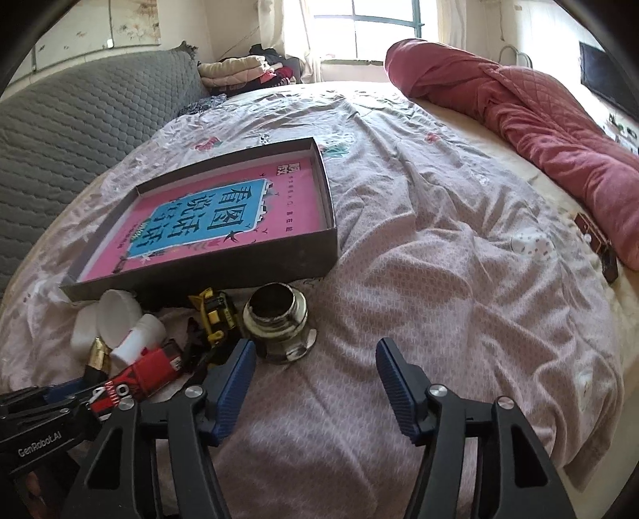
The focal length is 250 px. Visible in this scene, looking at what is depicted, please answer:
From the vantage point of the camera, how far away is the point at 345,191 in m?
0.245

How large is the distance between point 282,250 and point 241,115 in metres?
0.681

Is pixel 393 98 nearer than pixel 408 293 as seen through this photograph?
No

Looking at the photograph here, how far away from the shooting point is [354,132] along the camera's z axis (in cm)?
41.0

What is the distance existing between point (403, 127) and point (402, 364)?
50.3 cm

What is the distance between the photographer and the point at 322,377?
12.9 centimetres

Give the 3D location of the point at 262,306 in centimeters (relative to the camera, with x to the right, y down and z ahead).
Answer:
(-3.0, 1.5, 13.2)

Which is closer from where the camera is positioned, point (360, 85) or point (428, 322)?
point (428, 322)

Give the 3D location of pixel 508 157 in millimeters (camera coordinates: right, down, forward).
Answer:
(415, -263, 360)

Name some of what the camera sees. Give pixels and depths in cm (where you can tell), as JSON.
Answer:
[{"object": "red quilt", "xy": [538, 107]}, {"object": "metal fitting", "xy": [279, 319], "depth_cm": 12.4}, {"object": "grey padded headboard", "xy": [80, 111]}]

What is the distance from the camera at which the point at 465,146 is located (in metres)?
0.355

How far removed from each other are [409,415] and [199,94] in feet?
6.416

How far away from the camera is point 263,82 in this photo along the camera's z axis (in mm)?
1366

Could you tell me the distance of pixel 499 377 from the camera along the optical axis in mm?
113

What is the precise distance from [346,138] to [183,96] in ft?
4.584

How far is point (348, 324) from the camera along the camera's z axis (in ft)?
0.475

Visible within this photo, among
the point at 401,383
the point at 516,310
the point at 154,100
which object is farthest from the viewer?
the point at 154,100

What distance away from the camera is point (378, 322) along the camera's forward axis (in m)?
0.143
